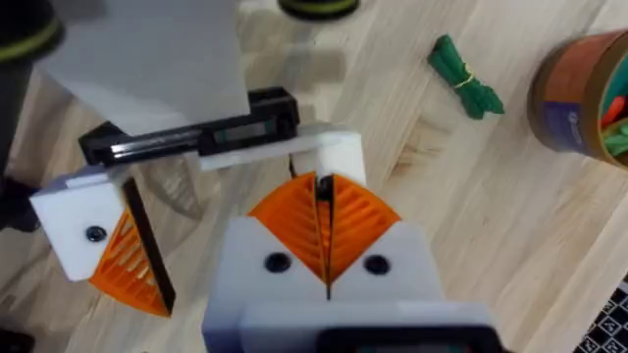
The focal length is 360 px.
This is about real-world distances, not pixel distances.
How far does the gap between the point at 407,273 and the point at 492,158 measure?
345 mm

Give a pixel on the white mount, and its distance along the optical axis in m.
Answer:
(345, 152), 0.198 m

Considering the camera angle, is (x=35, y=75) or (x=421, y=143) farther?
(x=421, y=143)

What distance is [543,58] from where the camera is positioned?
0.406 meters

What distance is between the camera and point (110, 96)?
0.399ft

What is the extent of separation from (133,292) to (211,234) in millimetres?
180

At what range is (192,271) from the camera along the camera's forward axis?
1.315 feet

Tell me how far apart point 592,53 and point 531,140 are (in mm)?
116

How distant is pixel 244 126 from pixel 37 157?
28.8 cm

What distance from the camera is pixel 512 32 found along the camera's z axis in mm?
391

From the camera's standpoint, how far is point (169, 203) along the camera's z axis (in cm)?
37.6

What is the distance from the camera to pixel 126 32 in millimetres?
91

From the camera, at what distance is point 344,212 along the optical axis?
17.2 cm

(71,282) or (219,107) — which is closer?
(219,107)

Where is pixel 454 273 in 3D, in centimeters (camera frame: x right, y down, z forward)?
(17.6, 13.3, 46.5)

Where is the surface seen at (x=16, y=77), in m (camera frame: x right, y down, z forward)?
(-0.271, -0.084, 0.322)

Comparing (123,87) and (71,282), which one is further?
(71,282)

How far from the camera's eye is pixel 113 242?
0.198 metres
